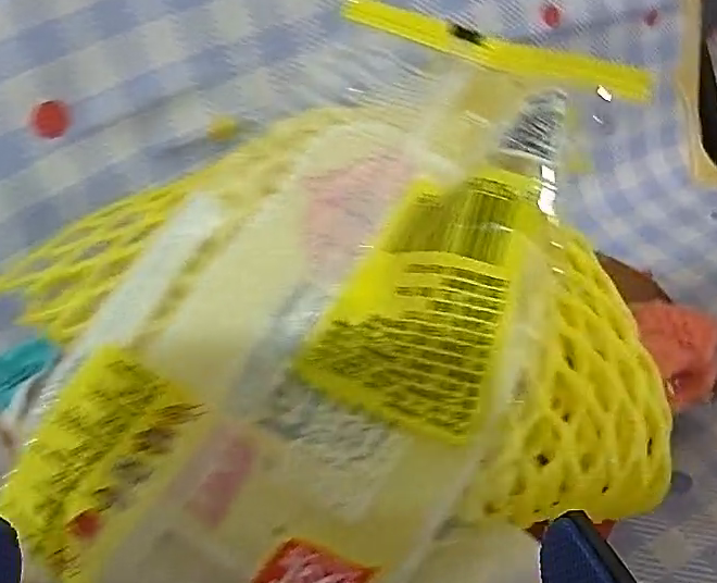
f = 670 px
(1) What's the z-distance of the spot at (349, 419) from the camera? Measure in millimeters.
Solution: 149 millimeters
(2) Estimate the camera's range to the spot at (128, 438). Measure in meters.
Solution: 0.143 meters
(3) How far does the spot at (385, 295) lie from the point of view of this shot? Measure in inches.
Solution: 6.7 inches
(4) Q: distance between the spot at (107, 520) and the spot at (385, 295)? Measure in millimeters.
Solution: 87 millimeters
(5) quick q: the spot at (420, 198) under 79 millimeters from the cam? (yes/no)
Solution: no
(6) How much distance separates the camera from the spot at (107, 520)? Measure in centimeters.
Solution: 13.0 centimeters
